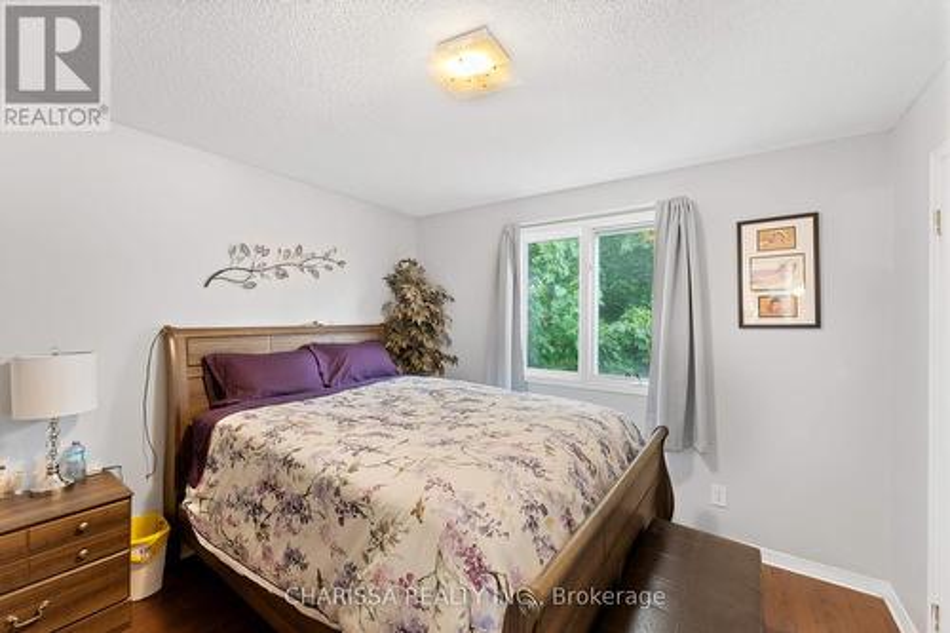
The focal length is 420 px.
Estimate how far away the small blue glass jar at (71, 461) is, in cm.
189.4
